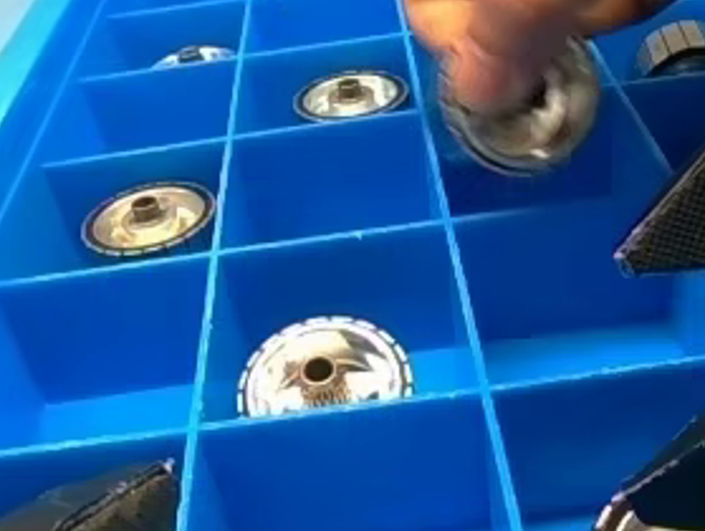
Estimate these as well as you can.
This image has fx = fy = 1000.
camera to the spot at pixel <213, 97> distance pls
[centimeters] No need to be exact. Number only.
30
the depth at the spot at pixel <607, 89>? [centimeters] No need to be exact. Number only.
24
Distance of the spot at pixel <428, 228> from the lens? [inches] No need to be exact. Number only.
8
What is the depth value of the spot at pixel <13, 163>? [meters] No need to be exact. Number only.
0.24
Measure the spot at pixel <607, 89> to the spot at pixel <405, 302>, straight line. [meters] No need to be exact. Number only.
0.08
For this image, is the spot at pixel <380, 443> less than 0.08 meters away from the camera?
No.
